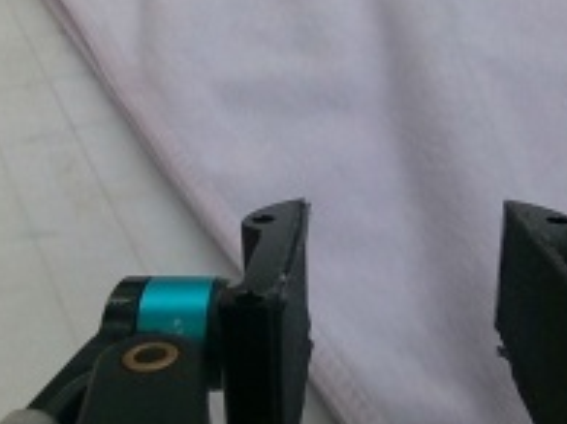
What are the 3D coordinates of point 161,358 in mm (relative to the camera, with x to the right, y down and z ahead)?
(-13, 16, 72)

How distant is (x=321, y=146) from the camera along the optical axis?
190 millimetres

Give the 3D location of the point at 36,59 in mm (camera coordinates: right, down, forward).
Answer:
(-76, -47, 205)

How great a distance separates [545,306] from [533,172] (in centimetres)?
11.8

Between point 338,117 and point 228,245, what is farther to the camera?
point 338,117

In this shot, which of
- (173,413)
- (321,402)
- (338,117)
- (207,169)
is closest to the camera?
(173,413)

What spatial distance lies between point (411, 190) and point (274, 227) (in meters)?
0.095

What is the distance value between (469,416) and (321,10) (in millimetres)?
164

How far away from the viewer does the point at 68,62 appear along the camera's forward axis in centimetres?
20.5

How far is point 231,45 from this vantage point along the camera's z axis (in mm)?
220

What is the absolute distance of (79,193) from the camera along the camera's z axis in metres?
0.170

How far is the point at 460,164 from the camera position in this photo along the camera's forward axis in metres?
0.191

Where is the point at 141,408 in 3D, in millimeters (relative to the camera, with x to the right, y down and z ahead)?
(-14, 19, 63)

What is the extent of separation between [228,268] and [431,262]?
0.053 meters

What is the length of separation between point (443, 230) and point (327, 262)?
1.40 inches

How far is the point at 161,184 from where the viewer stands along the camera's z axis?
0.174 metres

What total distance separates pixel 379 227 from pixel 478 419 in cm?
5.7

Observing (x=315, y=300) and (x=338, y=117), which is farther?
(x=338, y=117)

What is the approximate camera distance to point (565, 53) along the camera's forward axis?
24.1 cm

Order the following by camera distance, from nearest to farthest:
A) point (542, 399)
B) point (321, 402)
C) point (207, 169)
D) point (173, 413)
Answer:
point (173, 413), point (542, 399), point (321, 402), point (207, 169)

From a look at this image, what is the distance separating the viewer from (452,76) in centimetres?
22.2

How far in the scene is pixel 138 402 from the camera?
6.3 centimetres

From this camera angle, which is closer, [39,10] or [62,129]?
[62,129]
